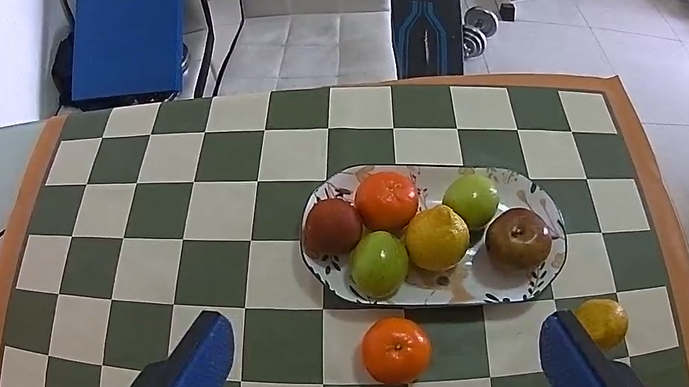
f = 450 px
Input: The orange at pixel (394, 347) less wide than 90 millimeters?
Output: Yes
